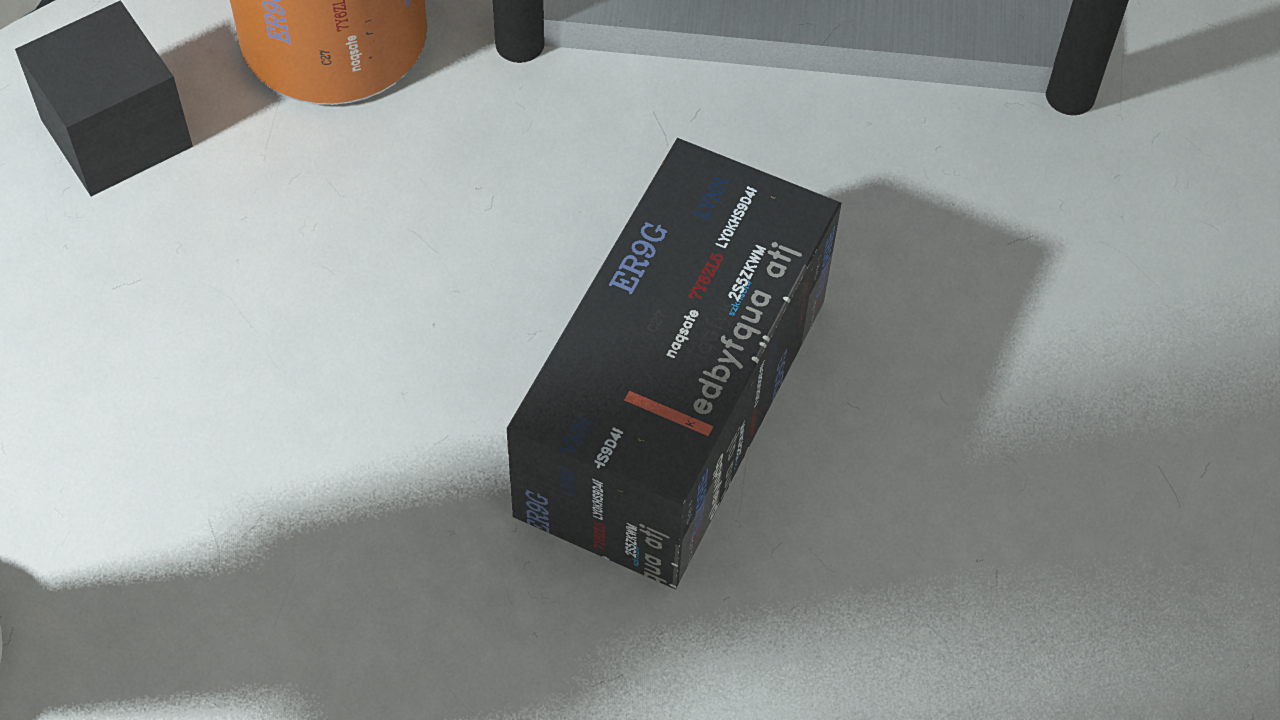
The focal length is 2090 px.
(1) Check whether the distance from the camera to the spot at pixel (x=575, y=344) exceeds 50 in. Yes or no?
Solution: No
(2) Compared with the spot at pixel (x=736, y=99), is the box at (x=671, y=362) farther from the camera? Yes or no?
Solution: No
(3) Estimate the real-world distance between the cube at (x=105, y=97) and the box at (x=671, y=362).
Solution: 9.4 in
